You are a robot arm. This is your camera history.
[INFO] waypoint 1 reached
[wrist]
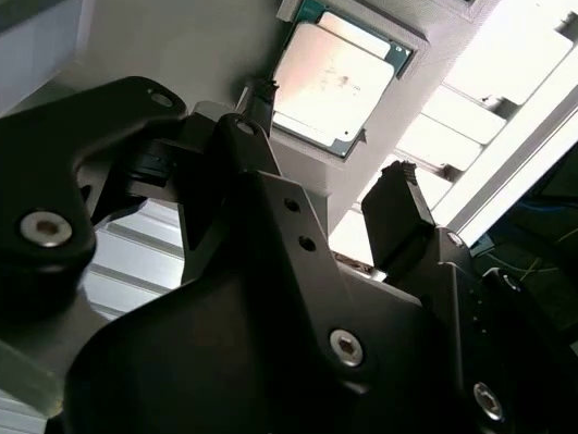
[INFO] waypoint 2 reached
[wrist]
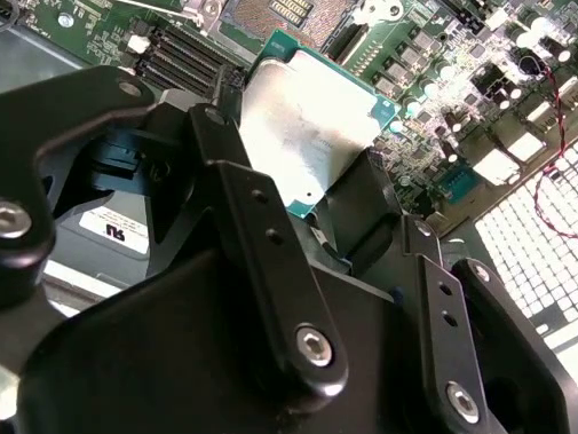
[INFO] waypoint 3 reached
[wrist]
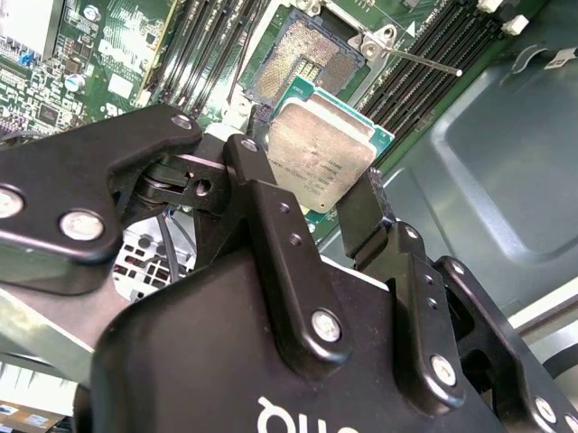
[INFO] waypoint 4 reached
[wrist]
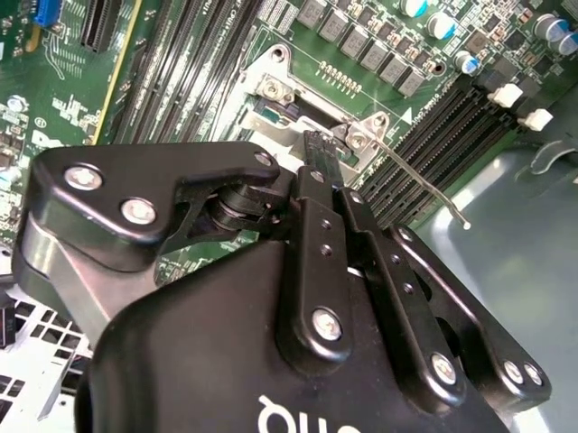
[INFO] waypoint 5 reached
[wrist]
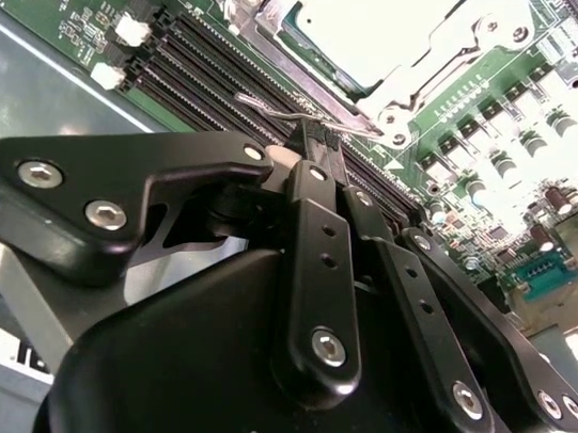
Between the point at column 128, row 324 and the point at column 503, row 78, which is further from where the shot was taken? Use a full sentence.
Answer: Of the point at column 503, row 78 and the point at column 128, row 324, the one with the larger depth is the point at column 503, row 78.
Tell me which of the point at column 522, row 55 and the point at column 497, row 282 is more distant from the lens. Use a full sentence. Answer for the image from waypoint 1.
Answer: In terms of distance to the camera, between the point at column 522, row 55 and the point at column 497, row 282 the larger belongs to the point at column 522, row 55.
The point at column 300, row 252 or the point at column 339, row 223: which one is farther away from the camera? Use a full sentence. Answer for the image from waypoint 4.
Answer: Checking the point at column 300, row 252 against the point at column 339, row 223, the farther from the camera turns out to be the point at column 339, row 223.
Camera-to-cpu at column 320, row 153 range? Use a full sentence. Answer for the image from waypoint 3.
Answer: From the lens, the cpu at column 320, row 153 is about 5.7 inches away.
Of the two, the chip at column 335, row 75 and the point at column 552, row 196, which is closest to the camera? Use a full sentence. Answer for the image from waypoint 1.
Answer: Depth-wise, of the chip at column 335, row 75 and the point at column 552, row 196, the nearer is the chip at column 335, row 75.
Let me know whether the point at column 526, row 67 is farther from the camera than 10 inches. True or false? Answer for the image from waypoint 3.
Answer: False
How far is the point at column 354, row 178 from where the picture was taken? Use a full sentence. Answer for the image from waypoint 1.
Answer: The camera's distance to the point at column 354, row 178 comes out to 8.5 inches.
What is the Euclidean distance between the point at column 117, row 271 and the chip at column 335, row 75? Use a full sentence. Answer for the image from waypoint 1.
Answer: Taking depth into account, the point at column 117, row 271 and the chip at column 335, row 75 are 7.5 inches apart.
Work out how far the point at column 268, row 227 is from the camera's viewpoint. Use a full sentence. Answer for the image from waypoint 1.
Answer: From where the picture was taken, the point at column 268, row 227 is about 3.3 inches away.
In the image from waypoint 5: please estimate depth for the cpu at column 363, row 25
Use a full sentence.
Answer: The cpu at column 363, row 25 has a depth from the camera of 5.9 inches.
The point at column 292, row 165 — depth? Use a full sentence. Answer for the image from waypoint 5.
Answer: The point at column 292, row 165 appears at a camera distance of 5.4 inches.
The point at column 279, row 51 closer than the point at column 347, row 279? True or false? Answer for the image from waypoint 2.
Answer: False
